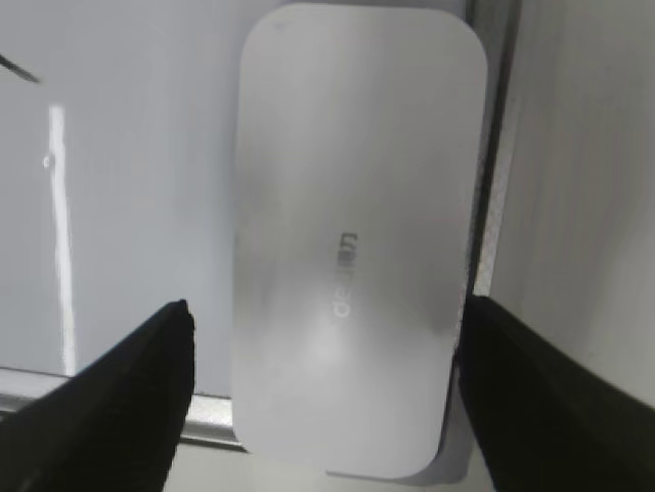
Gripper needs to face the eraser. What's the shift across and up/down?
Right by 10 mm, then up by 16 mm
